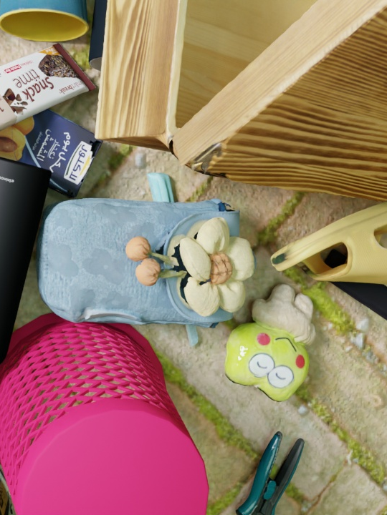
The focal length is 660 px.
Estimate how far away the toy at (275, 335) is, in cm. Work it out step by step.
Edges: (278, 284), (277, 401)
Actual size ≈ 11.9 cm
Size in the image = sqrt((278 - 277)^2 + (401 - 284)^2) = 117 px
Depth = focal length * actual size / size in the image = 660 * 11.9 / 117 = 67.1 cm
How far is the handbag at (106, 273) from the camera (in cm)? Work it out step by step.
Edges: (39, 232), (239, 234)
Actual size ≈ 17.6 cm
Size in the image = sqrt((239 - 39)^2 + (234 - 232)^2) = 200 px
Depth = focal length * actual size / size in the image = 660 * 17.6 / 200 = 58.1 cm
